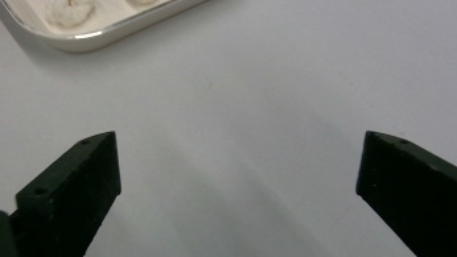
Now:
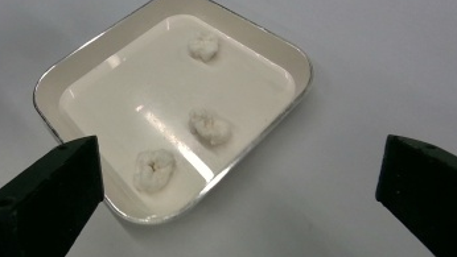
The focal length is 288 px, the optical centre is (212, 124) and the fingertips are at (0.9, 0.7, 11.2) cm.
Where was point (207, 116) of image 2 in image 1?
out of view
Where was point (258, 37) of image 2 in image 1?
out of view
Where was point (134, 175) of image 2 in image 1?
[46, 5]
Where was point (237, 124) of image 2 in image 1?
out of view
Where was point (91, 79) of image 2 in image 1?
out of view
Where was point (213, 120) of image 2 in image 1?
out of view
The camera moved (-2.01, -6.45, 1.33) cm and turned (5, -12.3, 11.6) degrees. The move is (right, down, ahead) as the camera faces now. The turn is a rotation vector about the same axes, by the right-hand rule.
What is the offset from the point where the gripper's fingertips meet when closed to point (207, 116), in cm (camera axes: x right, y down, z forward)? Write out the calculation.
Same point in image 1: out of view, so can't triangulate
Depth by eye ≈ 17.3 cm
Right of the camera = (x − centre x) × depth / focal length = (207 − 212) × 17.3 / 288 = -0.3 cm
Down from the camera = (y − centre y) × depth / focal length = (116 − 124) × 17.3 / 288 = -0.5 cm
Offset = (right, down, depth) − fingertips = (-0.3, -0.5, 17.3) − (0.9, 0.7, 11.2) = (-1.2, -1.2, 6.1) cm
Is that point where the fingertips would close? no
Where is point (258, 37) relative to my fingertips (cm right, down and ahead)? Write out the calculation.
Same point in image 1: out of view, so can't triangulate
Depth by eye ≈ 20.6 cm
Right of the camera = (x − centre x) × depth / focal length = (258 − 212) × 20.6 / 288 = 3.3 cm
Down from the camera = (y − centre y) × depth / focal length = (37 − 124) × 20.6 / 288 = -6.2 cm
Offset = (right, down, depth) − fingertips = (3.3, -6.2, 20.6) − (0.9, 0.7, 11.2) = (2.4, -6.9, 9.4) cm
Is that point where the fingertips would close? no
